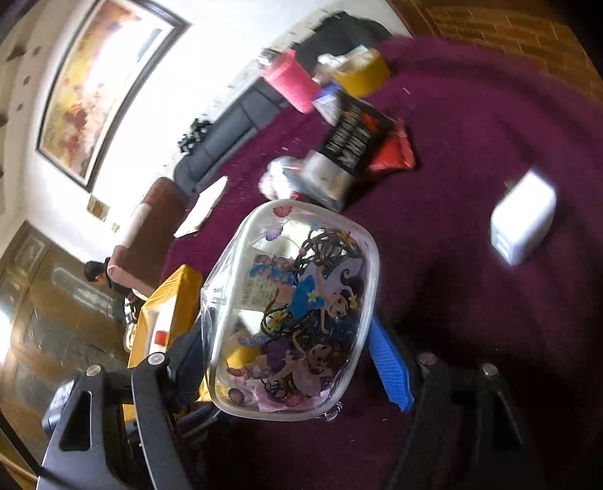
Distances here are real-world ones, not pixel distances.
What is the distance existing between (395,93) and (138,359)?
69.1cm

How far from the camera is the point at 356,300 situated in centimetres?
10.1

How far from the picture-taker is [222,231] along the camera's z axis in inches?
17.19

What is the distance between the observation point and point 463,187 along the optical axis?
158mm

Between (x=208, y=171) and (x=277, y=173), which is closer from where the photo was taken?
(x=277, y=173)

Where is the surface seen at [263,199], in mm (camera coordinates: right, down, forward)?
(-62, -75, 385)

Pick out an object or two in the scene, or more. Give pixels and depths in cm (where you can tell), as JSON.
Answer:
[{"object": "white charger", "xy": [522, 216]}, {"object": "black packet", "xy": [353, 143], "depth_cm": 21.3}, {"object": "clear zip pouch", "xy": [291, 317]}]

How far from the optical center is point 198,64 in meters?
1.166

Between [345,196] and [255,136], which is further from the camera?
[255,136]

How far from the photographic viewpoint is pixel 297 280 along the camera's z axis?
3.66 inches

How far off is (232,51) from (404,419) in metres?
1.817

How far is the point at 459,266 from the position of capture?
5.33 inches

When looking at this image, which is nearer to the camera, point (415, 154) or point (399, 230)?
point (399, 230)

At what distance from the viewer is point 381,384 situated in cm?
13.0

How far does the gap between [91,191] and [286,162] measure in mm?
2564

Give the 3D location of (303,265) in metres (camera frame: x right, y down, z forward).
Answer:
(0.001, 0.008, 0.095)

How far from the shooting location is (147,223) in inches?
55.19

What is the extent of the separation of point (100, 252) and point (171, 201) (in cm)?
176.9
